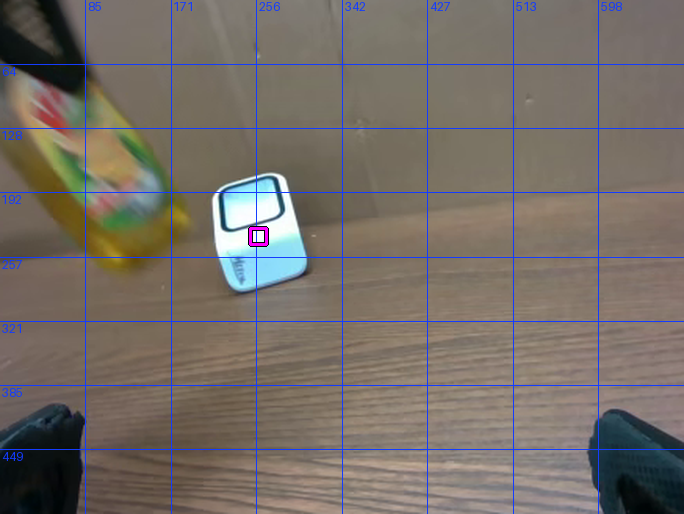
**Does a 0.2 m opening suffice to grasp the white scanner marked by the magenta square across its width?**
yep

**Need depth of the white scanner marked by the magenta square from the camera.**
around 0.533 m

